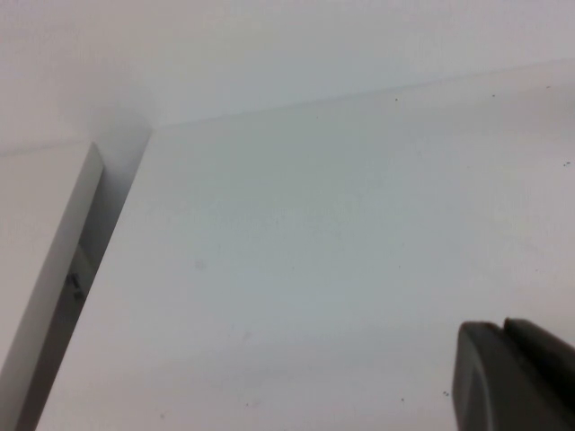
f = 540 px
In terms of depth, which comes first from the camera: the surface at x=189, y=321 or the surface at x=46, y=269? Answer in a sentence.
Answer: It looks like the surface at x=189, y=321 is nearer.
Range to the surface at x=134, y=91? Tell me briefly.
Answer: About 20.0 inches.
Give me the depth of the surface at x=161, y=212. Tell me briefly.
Answer: 16.5 inches from the camera.
